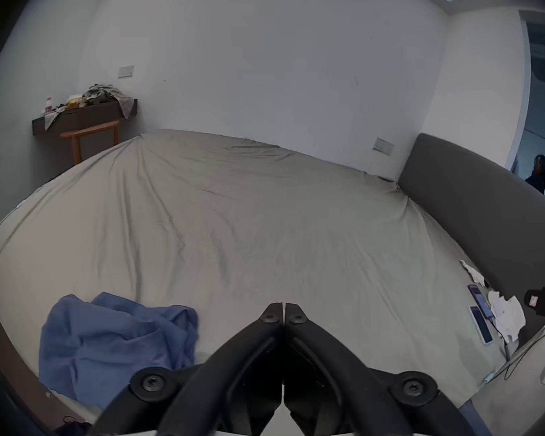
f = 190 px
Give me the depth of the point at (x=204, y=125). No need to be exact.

49 inches.

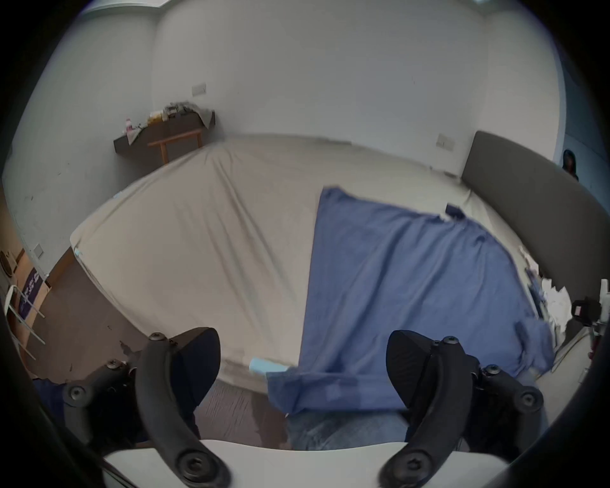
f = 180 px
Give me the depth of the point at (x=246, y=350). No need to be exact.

8 inches.

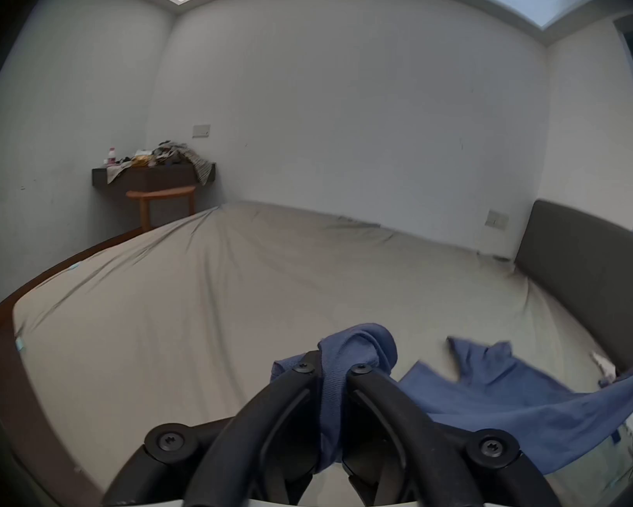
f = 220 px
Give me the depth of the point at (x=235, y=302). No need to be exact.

19 inches.

